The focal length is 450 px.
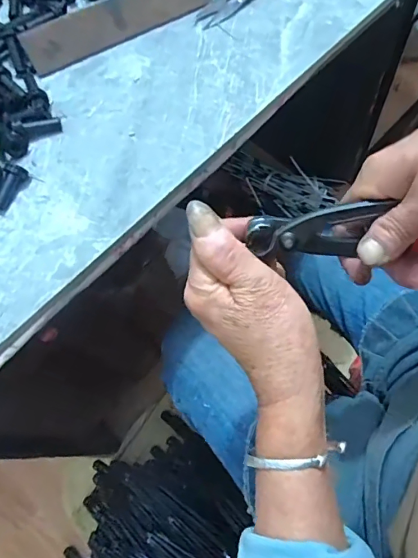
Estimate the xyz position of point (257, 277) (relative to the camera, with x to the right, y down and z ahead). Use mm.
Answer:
(29, -1, 248)

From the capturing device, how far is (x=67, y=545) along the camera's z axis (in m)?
1.02

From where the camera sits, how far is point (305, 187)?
1163 millimetres

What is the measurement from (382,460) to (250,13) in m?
0.43

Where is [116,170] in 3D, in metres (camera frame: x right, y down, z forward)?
(-0.076, -0.093, 0.393)

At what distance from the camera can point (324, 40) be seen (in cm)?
41.9

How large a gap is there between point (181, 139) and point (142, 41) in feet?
0.41

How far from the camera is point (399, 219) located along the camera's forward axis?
0.24m

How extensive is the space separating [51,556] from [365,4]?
1.15 metres

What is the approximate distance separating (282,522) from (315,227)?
6.50 inches

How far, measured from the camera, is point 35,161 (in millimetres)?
406

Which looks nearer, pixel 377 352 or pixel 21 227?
pixel 21 227

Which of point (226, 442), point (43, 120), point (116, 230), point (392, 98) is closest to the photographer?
point (116, 230)

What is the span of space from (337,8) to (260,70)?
112 mm

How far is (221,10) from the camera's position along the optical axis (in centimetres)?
44.3

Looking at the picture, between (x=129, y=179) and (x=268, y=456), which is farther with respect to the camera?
(x=129, y=179)

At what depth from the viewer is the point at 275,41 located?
426mm

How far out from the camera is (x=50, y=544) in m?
1.03

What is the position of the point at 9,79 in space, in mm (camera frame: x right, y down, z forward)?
(-177, -181, 430)

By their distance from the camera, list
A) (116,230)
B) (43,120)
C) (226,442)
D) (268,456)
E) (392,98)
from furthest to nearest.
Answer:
1. (392,98)
2. (226,442)
3. (43,120)
4. (116,230)
5. (268,456)

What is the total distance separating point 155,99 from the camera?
417 millimetres

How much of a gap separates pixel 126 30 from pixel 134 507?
76.1 cm

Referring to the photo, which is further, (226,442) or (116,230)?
(226,442)
